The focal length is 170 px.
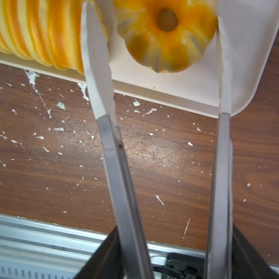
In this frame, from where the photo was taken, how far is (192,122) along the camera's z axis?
21.5cm

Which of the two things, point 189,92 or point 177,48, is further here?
point 189,92

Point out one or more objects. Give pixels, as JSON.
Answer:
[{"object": "ring", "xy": [165, 28]}]

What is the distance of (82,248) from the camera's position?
0.915 ft

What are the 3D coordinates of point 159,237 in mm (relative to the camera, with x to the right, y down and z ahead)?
(33, 138, 259)

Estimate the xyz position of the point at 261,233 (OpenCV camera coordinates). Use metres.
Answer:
(0.184, 0.132, 0.232)

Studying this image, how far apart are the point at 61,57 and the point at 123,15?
0.225 ft

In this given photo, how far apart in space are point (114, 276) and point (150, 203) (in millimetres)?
172

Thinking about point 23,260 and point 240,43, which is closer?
point 240,43

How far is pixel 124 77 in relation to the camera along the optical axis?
21.1 centimetres

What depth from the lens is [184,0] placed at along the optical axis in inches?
5.61

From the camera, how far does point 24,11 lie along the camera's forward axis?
156 mm

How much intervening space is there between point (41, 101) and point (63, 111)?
0.091 ft

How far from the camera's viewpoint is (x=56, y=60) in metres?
0.176

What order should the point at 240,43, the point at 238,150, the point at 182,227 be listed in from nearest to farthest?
the point at 240,43, the point at 238,150, the point at 182,227

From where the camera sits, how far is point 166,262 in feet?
0.868

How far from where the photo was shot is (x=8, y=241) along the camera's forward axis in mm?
288
